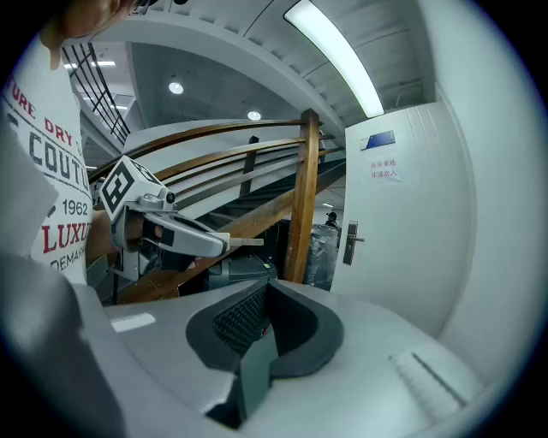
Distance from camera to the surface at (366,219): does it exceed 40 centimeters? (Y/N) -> Y.
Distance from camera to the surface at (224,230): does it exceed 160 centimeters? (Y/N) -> N.
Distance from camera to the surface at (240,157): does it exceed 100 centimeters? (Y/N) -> Y.
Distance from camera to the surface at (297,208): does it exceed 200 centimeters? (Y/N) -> N.
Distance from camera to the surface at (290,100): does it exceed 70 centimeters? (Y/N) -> Y.
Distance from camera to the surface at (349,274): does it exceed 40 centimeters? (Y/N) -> Y.
